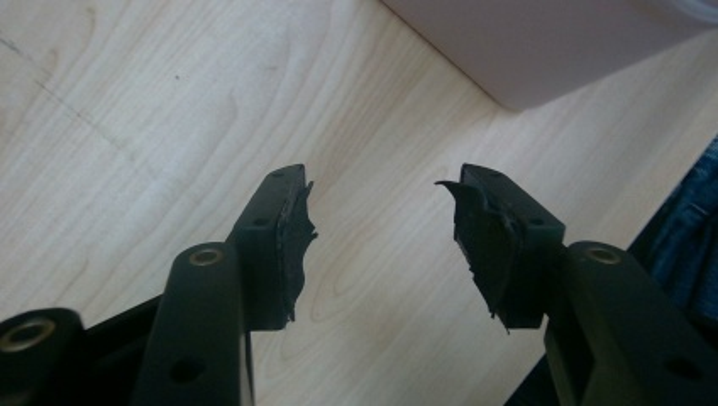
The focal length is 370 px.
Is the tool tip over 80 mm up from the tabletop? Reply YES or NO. YES
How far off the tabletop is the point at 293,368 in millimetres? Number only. 0
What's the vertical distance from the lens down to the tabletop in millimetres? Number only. 226
